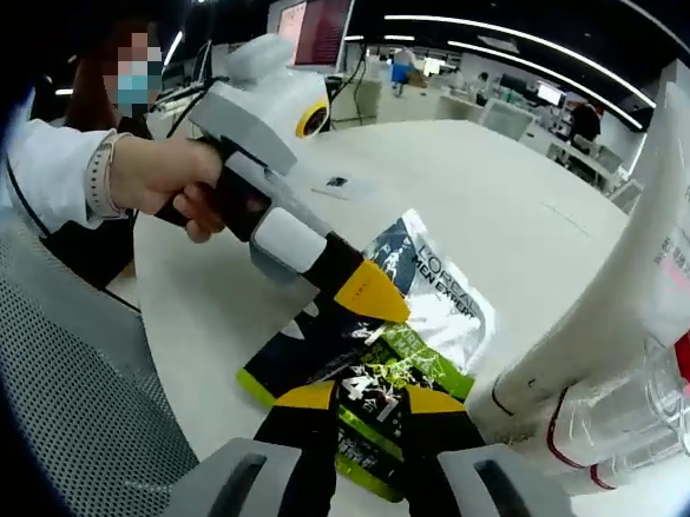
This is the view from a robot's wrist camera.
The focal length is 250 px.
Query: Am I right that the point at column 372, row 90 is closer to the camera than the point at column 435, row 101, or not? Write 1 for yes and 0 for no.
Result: 0
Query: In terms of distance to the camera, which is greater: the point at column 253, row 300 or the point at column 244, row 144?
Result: the point at column 253, row 300
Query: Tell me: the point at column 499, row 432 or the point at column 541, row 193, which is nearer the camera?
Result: the point at column 499, row 432
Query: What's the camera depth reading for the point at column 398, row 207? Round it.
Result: 28 centimeters
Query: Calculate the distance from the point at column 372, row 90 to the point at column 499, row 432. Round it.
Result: 354 centimeters
